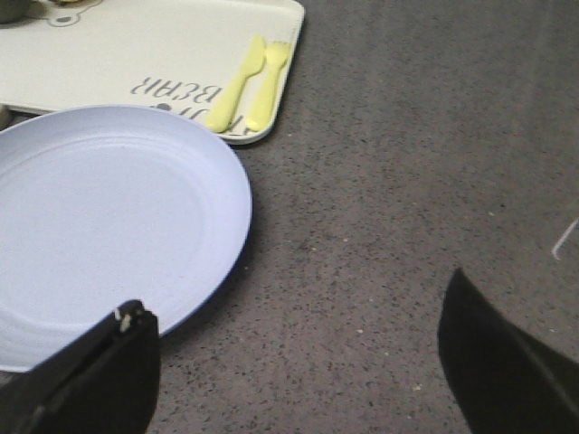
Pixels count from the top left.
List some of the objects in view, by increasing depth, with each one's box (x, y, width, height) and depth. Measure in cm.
yellow plastic knife: [204, 35, 62, 98], 40.7 cm
yellow plastic fork: [246, 42, 45, 89], 47.2 cm
white tray: [0, 0, 305, 145], 47.6 cm

